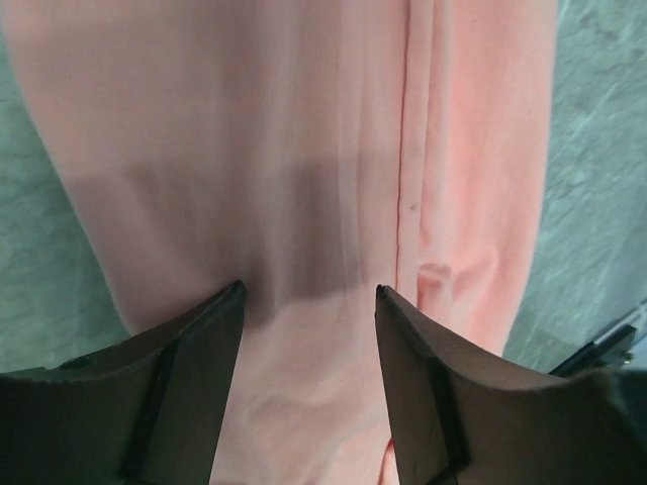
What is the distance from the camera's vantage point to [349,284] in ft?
0.57

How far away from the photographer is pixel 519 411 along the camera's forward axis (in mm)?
46

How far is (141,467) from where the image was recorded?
73 millimetres

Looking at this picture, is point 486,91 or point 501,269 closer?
point 486,91

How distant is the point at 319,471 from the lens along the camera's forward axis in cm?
21.4

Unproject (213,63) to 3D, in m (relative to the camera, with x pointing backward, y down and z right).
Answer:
(-0.115, -0.053, -0.032)

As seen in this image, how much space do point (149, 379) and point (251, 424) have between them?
0.11m

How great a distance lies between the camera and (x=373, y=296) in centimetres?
18.3

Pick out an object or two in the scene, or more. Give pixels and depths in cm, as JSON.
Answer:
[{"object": "salmon cloth", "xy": [304, 121], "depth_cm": 13.7}]

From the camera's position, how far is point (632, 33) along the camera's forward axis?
0.759 ft

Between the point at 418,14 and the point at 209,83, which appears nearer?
the point at 209,83

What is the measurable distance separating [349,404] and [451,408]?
151mm

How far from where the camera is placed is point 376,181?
0.532 ft

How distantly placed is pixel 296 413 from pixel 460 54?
17.5 centimetres

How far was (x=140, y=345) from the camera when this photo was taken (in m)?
0.09

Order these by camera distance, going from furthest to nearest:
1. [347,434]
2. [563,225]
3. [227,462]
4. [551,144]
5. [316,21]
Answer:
1. [563,225]
2. [551,144]
3. [347,434]
4. [227,462]
5. [316,21]

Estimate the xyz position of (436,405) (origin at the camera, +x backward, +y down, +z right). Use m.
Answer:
(-0.069, 0.028, 0.020)

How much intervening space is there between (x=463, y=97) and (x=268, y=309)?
124 millimetres
